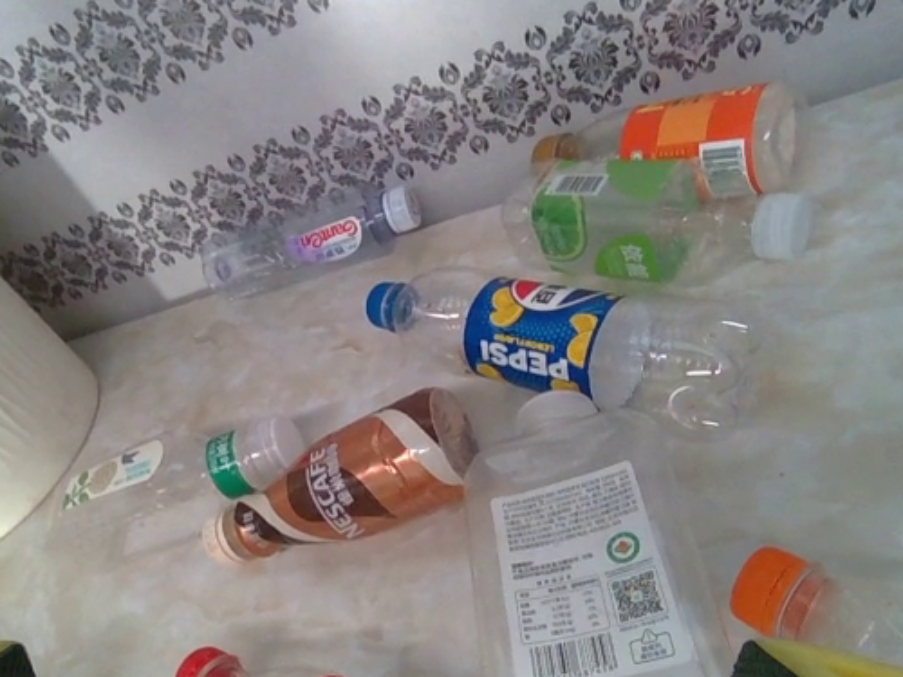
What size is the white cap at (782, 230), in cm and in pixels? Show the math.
True span ≈ 3.1 cm
Edges: (782, 194), (782, 259)
Span in the image = 259 − 194 = 65 px
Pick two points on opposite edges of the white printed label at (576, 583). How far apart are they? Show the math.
True span ≈ 5.9 cm
Edges: (505, 604), (661, 560)
Span in the image = √((661 − 505)² + (604 − 560)²) = 162 px
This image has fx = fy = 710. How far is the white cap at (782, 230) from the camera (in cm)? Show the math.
Depth = focal length × true span ÷ span in the image = 710 × 3.1 ÷ 65 = 33.9 cm
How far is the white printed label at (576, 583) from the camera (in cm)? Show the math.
Depth = focal length × true span ÷ span in the image = 710 × 5.9 ÷ 162 = 25.9 cm
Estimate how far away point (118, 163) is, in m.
0.569
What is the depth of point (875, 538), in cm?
27.3
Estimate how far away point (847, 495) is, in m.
0.288
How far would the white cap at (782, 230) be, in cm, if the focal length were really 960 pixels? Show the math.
Depth = focal length × true span ÷ span in the image = 960 × 3.1 ÷ 65 = 45.8 cm
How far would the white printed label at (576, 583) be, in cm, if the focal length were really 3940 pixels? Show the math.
Depth = focal length × true span ÷ span in the image = 3940 × 5.9 ÷ 162 = 143.5 cm
